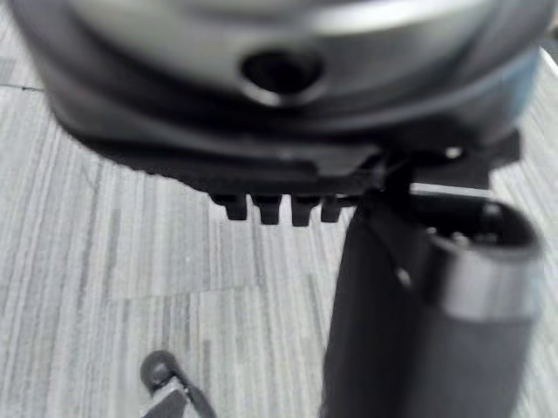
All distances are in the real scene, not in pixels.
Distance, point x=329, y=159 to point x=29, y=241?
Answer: Roughly 0.697m in a straight line.
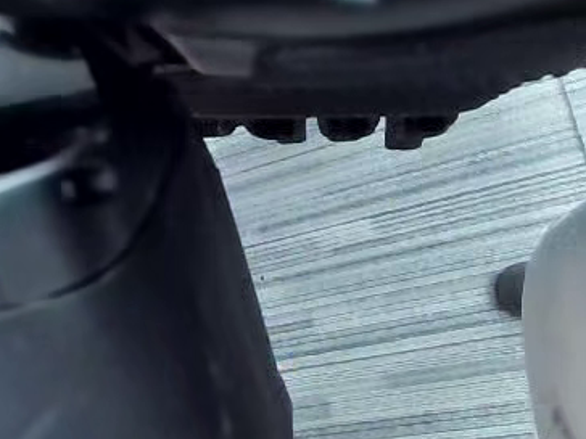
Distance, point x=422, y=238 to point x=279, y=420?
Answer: Roughly 0.540m in a straight line.
